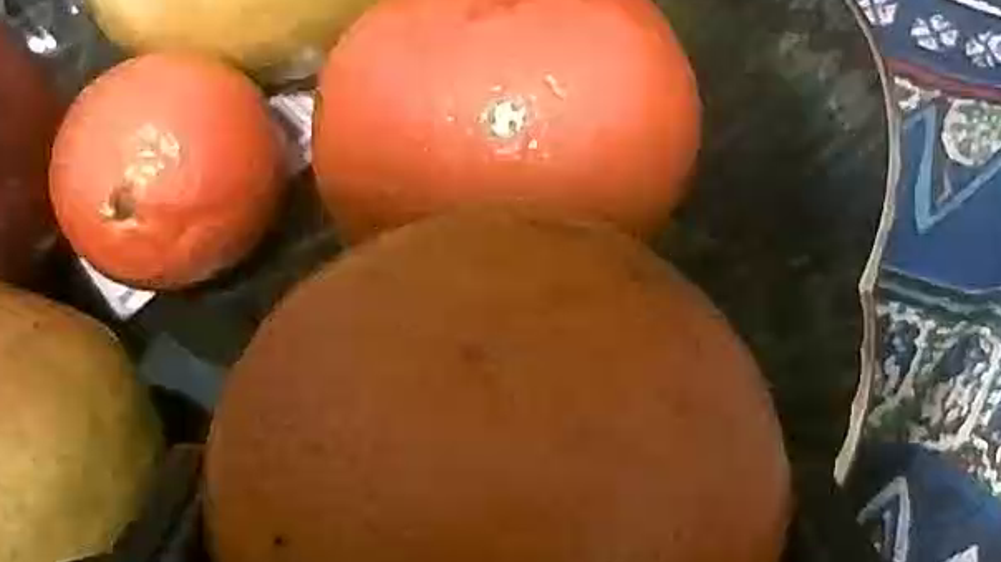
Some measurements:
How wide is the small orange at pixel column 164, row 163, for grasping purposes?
0.043 metres, roughly.
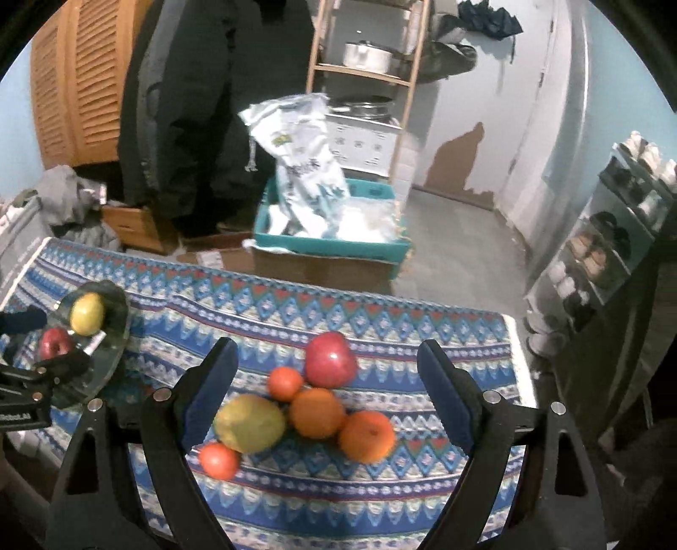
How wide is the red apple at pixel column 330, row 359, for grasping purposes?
0.058 metres, roughly.
